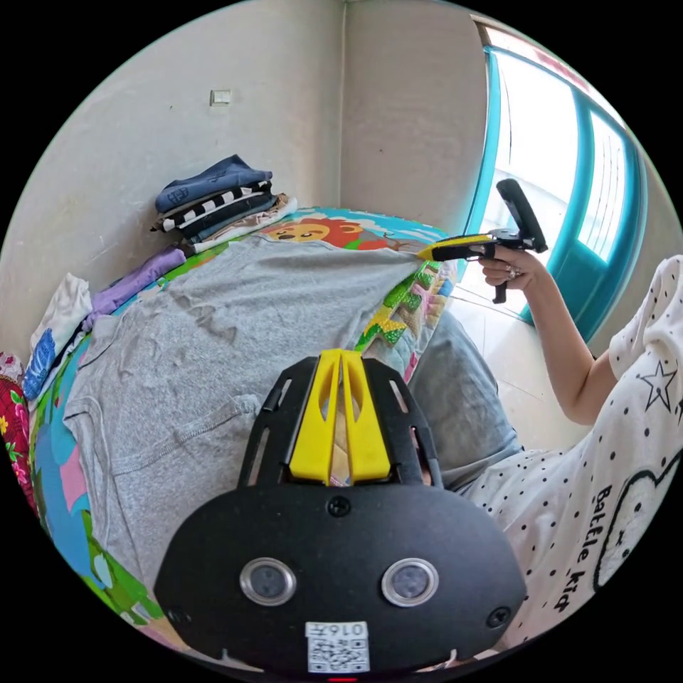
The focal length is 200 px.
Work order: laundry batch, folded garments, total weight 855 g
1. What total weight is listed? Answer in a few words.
855 g
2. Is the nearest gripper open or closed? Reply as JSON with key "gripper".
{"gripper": "closed"}
3. Quick one: depth of the gray short-sleeve shirt located at 213,334 (m)? No need to be exact. Just the number.
0.3
4. What depth does the camera see the surface at 465,479 at (m)? No need to be exact. Just the number.
0.4
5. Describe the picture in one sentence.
A gray garment is spread on a bed with a colorful cartoon cover while a person in a polka-dot top holds a yellow-tipped gripper at its edge, with folded clothes stacked by the wall.
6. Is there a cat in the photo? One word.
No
